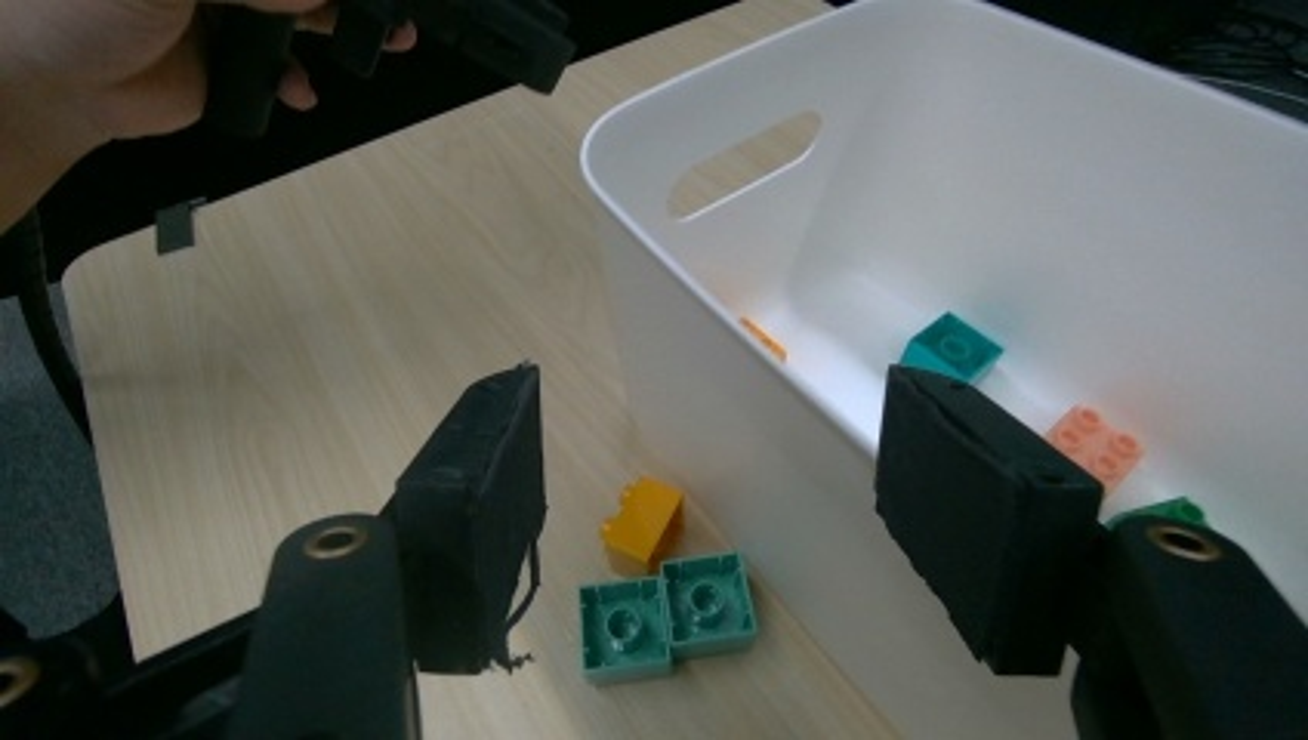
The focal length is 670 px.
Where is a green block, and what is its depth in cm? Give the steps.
Position in the image: (711, 605)
Opposite edges: (703, 558), (717, 653)
Span in pixels = √((717 − 703)² + (653 − 558)²) = 96 px
Real span ≈ 3.4 cm
Distance from the camera = focal length × real span ÷ span in pixels = 670 × 3.4 ÷ 96 = 23.7 cm
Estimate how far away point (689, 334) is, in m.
0.189
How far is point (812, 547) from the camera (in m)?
0.198
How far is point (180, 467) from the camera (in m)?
0.317
